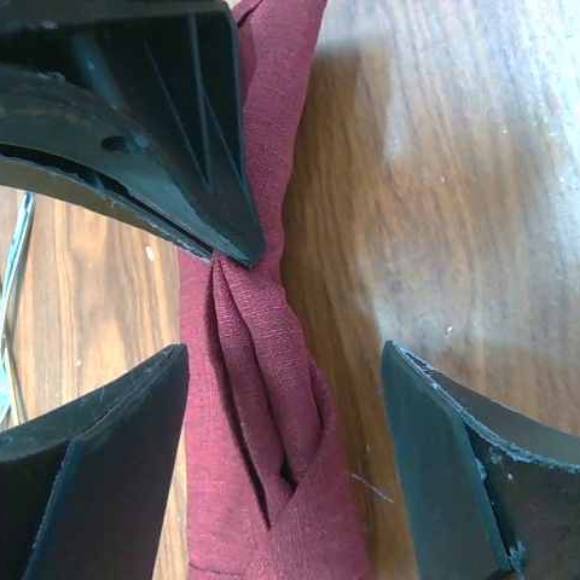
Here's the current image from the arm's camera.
claw tip to the dark red soft cloth napkin at column 273, row 514 distance:
0.05 metres
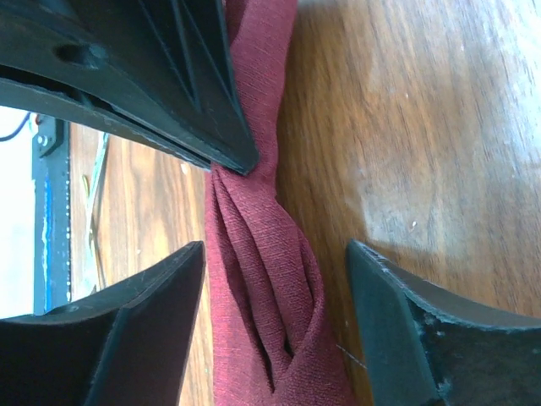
claw tip to the dark red soft cloth napkin at column 276, row 355 distance:
0.04 metres
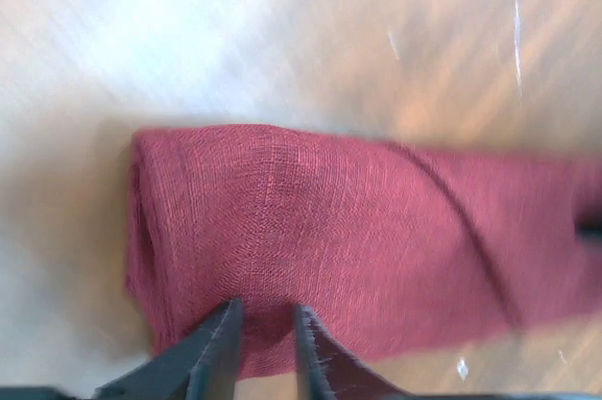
claw tip to the dark red soft cloth napkin at column 417, row 248 distance:
0.07 metres
